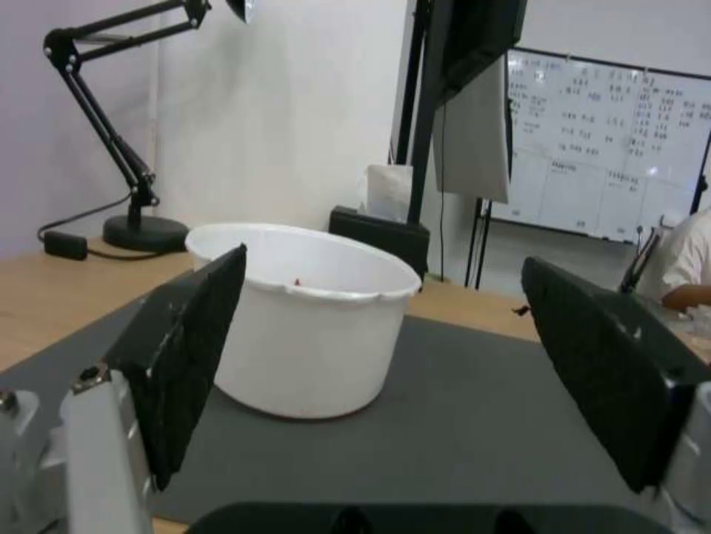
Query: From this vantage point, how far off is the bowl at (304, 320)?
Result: About 0.27 meters.
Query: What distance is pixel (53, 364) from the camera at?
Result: About 0.30 meters.
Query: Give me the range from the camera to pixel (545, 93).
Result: About 2.64 meters.
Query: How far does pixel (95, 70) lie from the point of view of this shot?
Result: About 0.76 meters.
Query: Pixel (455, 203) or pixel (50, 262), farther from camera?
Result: Pixel (455, 203).
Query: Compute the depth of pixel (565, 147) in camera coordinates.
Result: About 2.70 meters.
